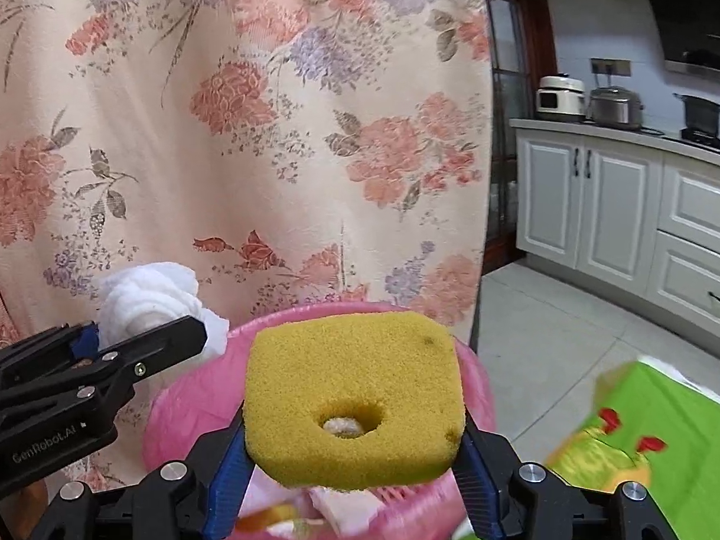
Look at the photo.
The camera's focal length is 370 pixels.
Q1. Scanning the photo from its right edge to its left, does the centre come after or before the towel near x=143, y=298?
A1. Before

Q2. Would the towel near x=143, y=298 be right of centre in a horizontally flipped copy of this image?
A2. Yes

